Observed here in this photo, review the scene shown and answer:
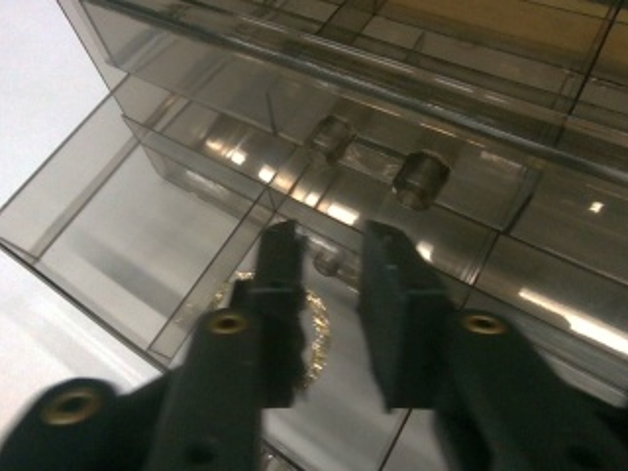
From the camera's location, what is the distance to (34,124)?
24.7 centimetres

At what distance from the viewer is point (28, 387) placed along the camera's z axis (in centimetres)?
17.0

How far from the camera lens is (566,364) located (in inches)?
6.41

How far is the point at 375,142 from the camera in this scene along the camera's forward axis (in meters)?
0.11

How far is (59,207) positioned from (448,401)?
0.704 ft

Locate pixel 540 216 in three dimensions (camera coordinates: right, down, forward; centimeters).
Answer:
(5.2, -0.4, 10.1)

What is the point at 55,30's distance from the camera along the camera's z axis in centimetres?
29.4

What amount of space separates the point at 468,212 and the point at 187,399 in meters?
0.09

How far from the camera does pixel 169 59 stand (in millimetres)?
130

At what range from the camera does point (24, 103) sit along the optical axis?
10.15 inches

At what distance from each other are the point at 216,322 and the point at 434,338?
0.04 meters

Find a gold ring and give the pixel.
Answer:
[318, 334]

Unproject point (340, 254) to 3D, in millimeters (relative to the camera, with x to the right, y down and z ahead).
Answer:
(11, 8, 189)

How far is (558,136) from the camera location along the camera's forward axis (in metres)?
0.09

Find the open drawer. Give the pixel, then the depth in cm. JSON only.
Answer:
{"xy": [116, 244], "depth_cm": 20.2}

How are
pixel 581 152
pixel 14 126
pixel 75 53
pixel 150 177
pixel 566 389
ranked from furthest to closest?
pixel 75 53 → pixel 14 126 → pixel 150 177 → pixel 581 152 → pixel 566 389

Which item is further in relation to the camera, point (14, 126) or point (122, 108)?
point (14, 126)

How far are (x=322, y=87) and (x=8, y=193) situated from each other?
8.16 inches

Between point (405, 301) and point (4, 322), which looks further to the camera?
point (4, 322)
